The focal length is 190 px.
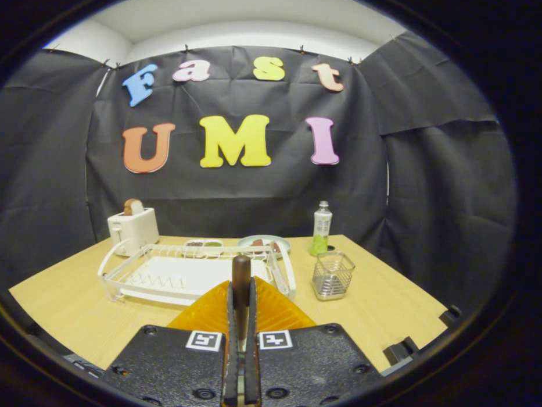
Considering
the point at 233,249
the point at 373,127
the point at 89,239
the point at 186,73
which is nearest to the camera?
the point at 233,249

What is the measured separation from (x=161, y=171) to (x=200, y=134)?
0.940 ft

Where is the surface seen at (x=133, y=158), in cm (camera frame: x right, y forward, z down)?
(-69.8, 74.8, -27.8)

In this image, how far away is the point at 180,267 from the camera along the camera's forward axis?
462 mm

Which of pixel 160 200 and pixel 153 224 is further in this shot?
pixel 160 200

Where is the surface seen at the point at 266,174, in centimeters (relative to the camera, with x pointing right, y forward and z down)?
(-1.8, 91.4, -16.2)

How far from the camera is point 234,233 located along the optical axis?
910 mm

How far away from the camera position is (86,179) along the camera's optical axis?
24.57 inches

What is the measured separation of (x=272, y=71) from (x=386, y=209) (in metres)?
1.18

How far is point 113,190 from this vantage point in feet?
2.37

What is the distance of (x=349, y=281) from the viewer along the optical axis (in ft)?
1.16

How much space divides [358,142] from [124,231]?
4.070ft

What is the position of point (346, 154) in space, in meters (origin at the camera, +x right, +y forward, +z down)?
(0.441, 0.978, -0.314)

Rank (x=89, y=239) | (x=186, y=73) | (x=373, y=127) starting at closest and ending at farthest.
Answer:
1. (x=89, y=239)
2. (x=186, y=73)
3. (x=373, y=127)

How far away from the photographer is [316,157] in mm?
940

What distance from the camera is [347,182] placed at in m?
0.99

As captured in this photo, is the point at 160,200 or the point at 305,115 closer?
the point at 160,200

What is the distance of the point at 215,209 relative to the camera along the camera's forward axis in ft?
2.89

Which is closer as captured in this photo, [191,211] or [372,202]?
[191,211]

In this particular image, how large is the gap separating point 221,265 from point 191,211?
46.1cm

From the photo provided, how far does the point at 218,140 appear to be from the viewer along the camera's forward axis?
2.792ft

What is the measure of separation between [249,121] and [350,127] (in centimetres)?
59.5

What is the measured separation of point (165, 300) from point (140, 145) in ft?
2.89
